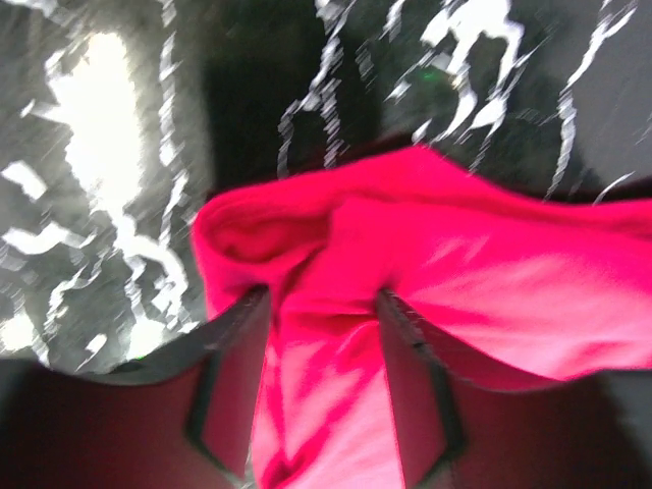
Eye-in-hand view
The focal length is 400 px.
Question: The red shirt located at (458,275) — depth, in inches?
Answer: 6

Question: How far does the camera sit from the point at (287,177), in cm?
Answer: 13

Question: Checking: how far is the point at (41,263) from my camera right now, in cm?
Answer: 13

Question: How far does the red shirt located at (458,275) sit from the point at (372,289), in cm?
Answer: 4

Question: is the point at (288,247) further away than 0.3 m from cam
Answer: No.

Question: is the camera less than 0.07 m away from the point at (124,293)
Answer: No.

